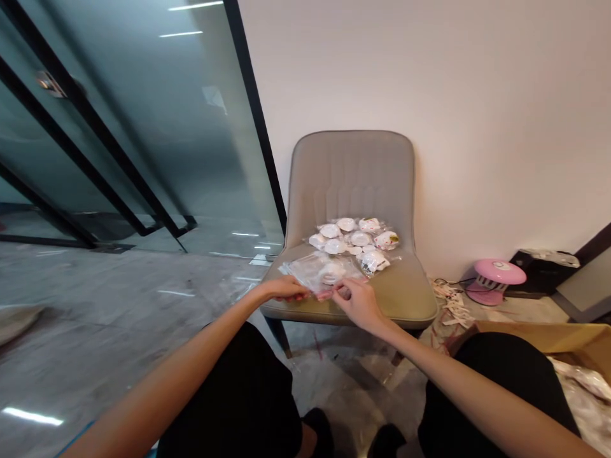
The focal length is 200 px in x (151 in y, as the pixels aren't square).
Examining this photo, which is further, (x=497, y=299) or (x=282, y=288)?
(x=497, y=299)

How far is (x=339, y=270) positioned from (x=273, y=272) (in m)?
0.201

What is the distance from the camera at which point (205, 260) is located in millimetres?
1472

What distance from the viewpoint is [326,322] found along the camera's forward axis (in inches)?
19.68

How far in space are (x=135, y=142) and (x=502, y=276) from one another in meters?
1.727

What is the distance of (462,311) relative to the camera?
837mm

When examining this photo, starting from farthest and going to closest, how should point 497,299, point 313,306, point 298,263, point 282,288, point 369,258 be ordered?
point 497,299 > point 298,263 > point 369,258 > point 313,306 > point 282,288

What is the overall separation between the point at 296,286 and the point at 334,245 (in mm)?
242

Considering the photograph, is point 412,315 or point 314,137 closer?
point 412,315

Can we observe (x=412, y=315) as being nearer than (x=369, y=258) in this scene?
Yes

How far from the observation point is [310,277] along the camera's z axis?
558 millimetres

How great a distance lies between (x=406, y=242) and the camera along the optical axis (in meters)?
0.634

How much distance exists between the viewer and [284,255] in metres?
0.704

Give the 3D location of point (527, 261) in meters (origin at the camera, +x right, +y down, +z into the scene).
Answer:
(0.964, 0.190, 0.752)

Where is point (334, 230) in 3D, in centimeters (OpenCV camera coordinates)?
(9.5, 0.6, 65.3)

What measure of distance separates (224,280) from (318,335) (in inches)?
26.80

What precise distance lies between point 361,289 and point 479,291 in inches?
35.59

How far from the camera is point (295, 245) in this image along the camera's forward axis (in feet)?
2.391

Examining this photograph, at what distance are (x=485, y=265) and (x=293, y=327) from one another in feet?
3.028

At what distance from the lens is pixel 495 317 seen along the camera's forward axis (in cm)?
82.4

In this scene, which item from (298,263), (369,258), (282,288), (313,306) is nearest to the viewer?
(282,288)

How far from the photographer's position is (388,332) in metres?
0.328

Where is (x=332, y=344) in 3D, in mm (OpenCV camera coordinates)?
(112, 623, 825)
